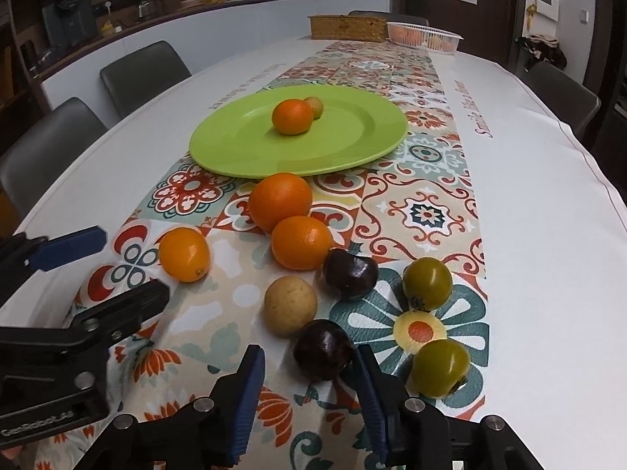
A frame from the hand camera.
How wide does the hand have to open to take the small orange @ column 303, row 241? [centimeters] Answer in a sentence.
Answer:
The true width of the small orange @ column 303, row 241 is 3.4 cm.
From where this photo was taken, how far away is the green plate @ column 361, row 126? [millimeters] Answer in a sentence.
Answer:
The camera is separated from the green plate @ column 361, row 126 by 251 mm.
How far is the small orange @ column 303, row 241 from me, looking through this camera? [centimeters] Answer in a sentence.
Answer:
The distance between the lens and the small orange @ column 303, row 241 is 14.7 cm.
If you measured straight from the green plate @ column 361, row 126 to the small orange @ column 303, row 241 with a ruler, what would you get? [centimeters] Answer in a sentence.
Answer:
In the real scene, the green plate @ column 361, row 126 and the small orange @ column 303, row 241 are separated by 17.8 cm, point to point.
